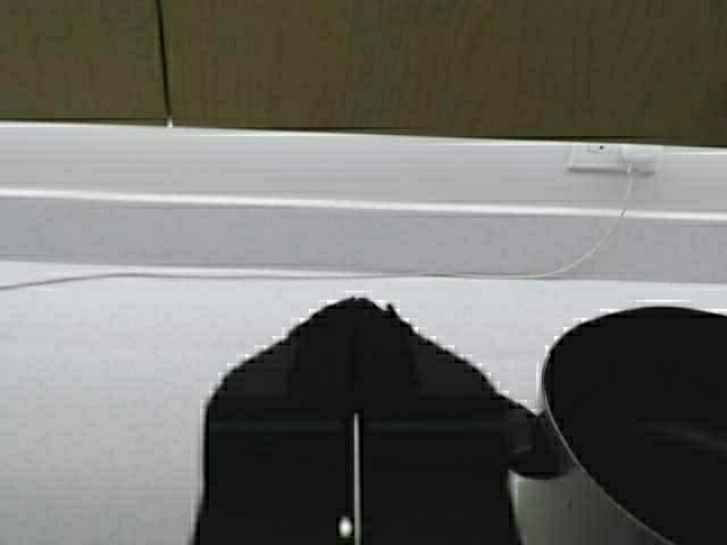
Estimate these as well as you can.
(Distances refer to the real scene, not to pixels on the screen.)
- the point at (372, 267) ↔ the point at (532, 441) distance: 425mm
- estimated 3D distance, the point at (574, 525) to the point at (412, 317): 363mm
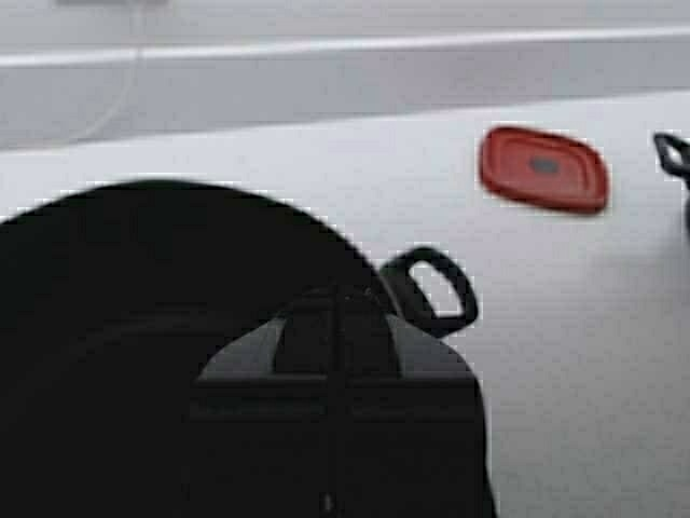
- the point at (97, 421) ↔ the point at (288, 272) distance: 166mm
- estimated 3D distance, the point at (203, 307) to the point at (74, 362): 100mm
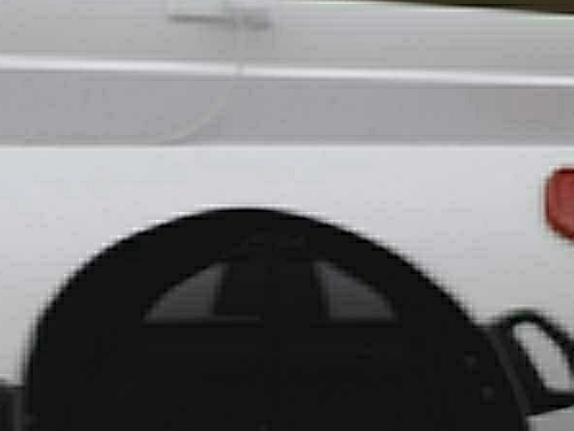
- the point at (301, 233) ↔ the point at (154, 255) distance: 104mm
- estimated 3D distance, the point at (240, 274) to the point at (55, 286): 176mm
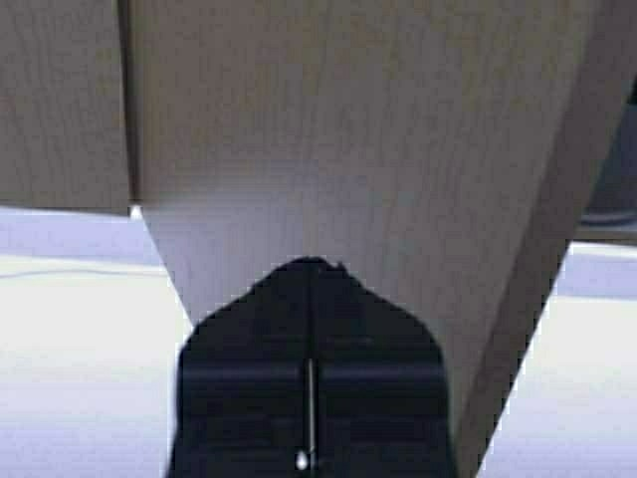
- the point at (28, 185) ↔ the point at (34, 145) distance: 40mm
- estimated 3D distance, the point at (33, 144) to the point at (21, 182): 40mm
